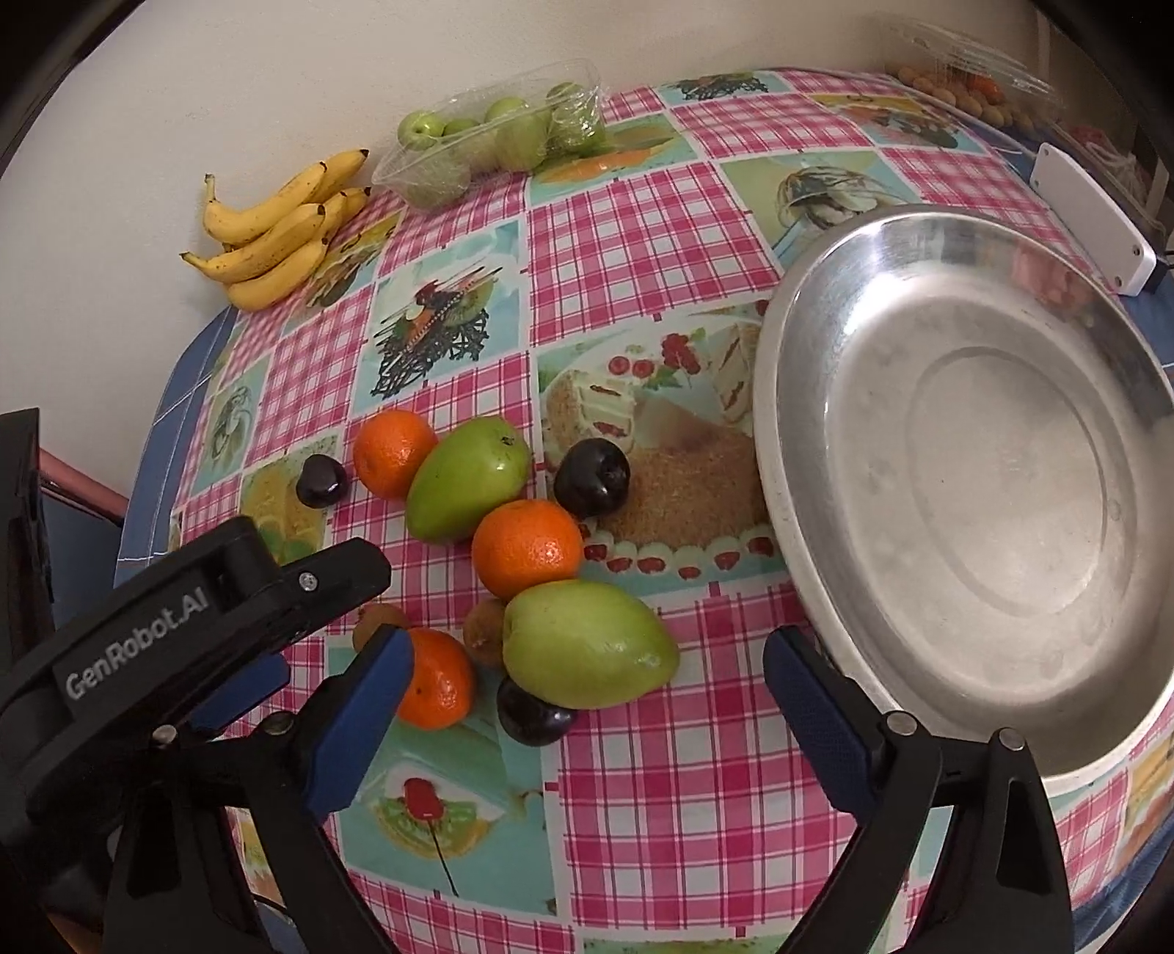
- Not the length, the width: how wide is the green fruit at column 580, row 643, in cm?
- About 5.0 centimetres, judging by the image.
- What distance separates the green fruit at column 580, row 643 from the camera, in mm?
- Roughly 117 millimetres from the viewpoint.
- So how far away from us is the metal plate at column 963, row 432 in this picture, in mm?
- Approximately 129 millimetres.
